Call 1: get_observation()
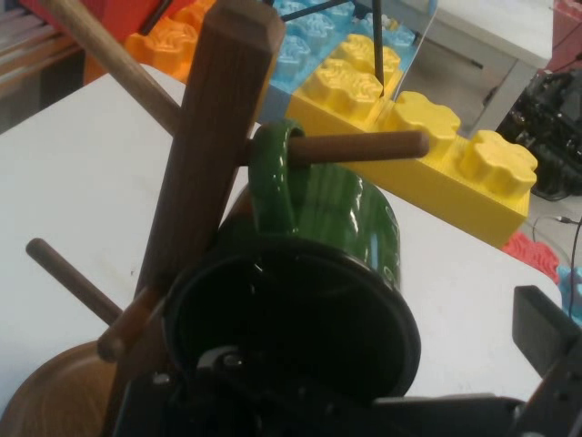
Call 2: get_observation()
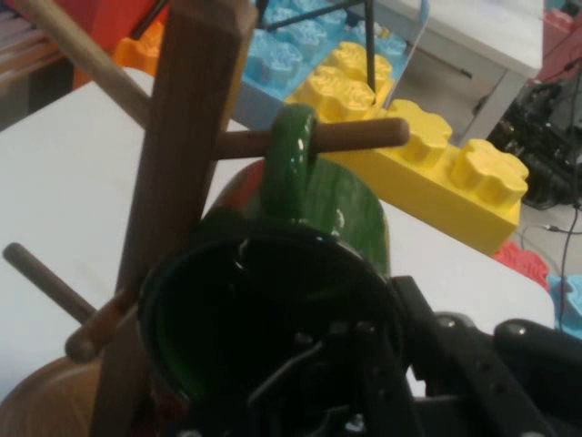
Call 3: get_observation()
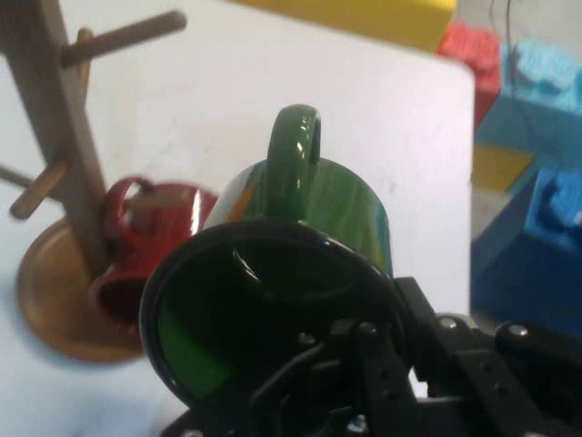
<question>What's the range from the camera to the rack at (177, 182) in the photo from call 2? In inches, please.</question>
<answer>6.3 inches</answer>
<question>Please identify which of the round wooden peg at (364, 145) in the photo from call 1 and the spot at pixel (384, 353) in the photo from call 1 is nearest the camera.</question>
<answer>the round wooden peg at (364, 145) in the photo from call 1</answer>
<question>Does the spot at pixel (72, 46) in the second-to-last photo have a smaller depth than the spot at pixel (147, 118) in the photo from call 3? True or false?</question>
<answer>true</answer>
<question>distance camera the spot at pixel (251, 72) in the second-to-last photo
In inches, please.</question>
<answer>34.7 inches</answer>
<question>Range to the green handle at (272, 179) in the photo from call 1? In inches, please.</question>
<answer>6.1 inches</answer>
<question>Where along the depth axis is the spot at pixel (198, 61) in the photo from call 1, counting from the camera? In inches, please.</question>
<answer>5.8 inches</answer>
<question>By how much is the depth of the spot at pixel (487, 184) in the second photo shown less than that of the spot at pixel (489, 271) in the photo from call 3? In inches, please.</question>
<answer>13.8 inches</answer>
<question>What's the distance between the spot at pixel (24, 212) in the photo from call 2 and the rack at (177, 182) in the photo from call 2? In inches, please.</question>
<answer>14.5 inches</answer>
